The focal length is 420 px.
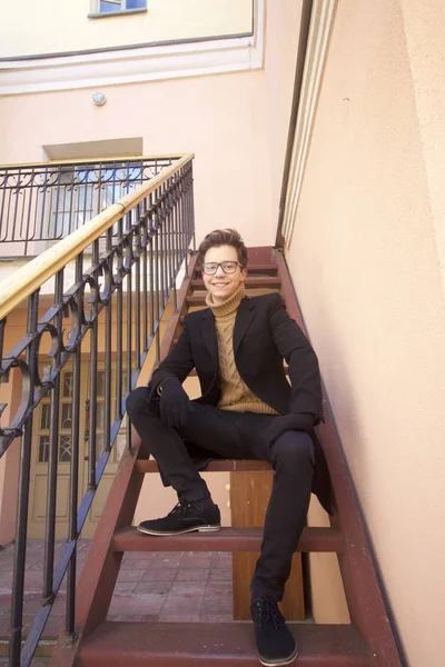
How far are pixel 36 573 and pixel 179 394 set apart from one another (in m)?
3.22

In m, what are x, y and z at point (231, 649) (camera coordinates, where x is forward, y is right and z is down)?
(1.08, 0.02, 0.81)

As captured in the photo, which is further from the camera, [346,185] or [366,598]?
[346,185]

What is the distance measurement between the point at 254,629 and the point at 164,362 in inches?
38.3

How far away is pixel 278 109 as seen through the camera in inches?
142

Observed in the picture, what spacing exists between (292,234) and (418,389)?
7.75ft

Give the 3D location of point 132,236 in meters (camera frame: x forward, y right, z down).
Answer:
(1.92, -0.41, -0.44)

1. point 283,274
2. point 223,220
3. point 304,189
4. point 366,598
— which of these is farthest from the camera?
point 223,220

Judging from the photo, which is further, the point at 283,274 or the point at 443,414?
the point at 283,274

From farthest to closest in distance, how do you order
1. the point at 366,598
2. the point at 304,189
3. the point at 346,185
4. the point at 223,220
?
the point at 223,220 → the point at 304,189 → the point at 346,185 → the point at 366,598

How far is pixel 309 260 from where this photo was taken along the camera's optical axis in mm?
2309

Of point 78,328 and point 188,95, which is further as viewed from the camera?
point 188,95

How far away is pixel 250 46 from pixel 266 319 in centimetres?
527

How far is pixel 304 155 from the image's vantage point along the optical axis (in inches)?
88.9

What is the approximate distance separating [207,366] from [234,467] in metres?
0.42

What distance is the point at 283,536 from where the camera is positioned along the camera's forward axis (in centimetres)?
116

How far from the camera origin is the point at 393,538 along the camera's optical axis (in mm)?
1102

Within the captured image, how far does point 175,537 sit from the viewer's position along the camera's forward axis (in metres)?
1.36

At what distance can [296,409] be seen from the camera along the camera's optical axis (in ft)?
4.29

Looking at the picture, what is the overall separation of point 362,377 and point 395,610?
627 mm

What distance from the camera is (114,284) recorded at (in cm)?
164

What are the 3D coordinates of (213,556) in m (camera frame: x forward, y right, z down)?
(4.26, -0.10, 2.25)

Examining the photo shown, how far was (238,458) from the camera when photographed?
1.65m
